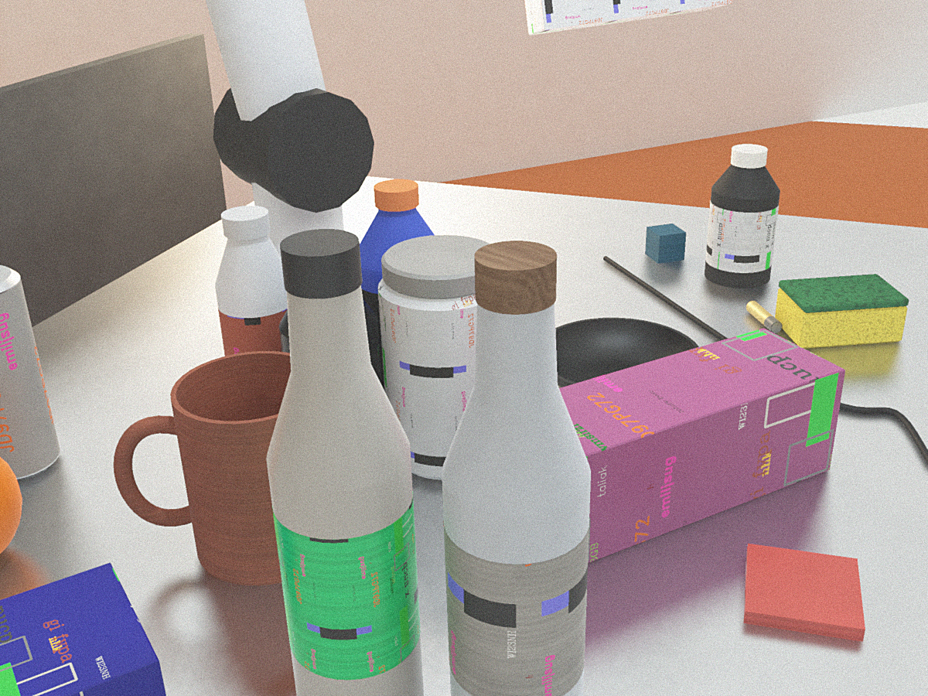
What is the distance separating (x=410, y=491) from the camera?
43.3 centimetres

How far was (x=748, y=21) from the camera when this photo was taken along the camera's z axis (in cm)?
450.4

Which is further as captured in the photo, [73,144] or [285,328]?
[73,144]

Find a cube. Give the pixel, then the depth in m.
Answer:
(665, 243), 0.975 m

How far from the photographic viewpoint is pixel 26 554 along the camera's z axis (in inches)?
23.59

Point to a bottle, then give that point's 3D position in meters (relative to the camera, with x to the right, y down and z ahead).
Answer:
[342,489], at (-0.048, 0.055, 0.405)

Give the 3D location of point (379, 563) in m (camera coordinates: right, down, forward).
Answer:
(-0.035, 0.089, 0.426)

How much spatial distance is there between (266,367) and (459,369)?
114 millimetres

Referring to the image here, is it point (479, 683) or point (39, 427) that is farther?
point (39, 427)

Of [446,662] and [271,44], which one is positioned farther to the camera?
[271,44]

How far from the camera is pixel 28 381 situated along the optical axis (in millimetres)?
648

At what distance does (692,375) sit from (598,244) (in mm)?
427

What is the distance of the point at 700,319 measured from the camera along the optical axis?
0.87 metres

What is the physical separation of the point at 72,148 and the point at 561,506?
2.872 feet

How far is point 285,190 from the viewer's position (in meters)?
0.81

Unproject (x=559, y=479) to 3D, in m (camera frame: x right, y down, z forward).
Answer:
(0.036, 0.050, 0.391)

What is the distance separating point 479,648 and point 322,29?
355.3 cm

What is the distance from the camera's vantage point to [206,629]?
1.765 feet

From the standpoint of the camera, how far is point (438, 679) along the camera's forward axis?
50.2 centimetres
